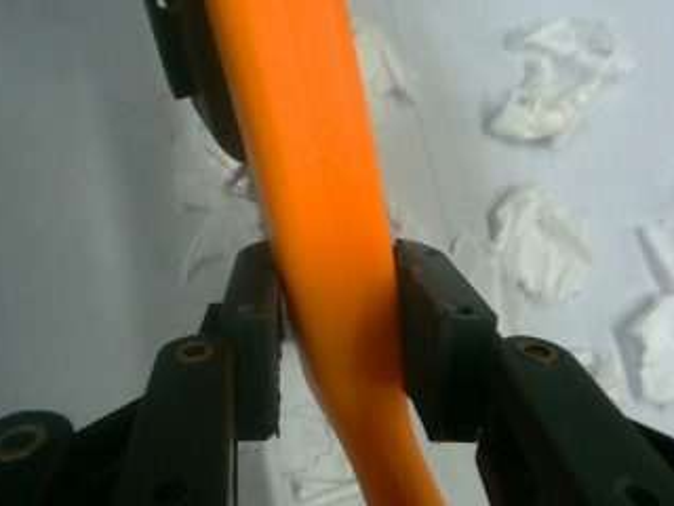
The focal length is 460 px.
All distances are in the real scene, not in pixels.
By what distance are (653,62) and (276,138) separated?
28.2 centimetres

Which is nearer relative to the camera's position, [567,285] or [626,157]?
[567,285]

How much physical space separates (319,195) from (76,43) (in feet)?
0.528

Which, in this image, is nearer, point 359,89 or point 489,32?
point 359,89

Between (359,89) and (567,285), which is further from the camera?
(567,285)

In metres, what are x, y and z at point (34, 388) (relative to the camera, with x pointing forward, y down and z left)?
(0.148, 0.047, 0.104)

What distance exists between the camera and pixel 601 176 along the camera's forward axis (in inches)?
9.48

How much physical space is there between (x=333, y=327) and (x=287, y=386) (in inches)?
3.65

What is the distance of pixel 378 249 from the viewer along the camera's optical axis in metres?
0.087

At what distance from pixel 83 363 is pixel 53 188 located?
0.219 ft

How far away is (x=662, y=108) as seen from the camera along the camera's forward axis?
0.264 meters

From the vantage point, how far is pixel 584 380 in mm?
66

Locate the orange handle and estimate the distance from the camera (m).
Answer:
[323, 211], 0.083 m

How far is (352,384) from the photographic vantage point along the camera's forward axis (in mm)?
92

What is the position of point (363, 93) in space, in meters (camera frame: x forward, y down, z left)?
(0.082, -0.028, -0.004)

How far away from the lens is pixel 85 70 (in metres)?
0.177

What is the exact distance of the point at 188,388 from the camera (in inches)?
2.36

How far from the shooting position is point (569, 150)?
0.239 metres
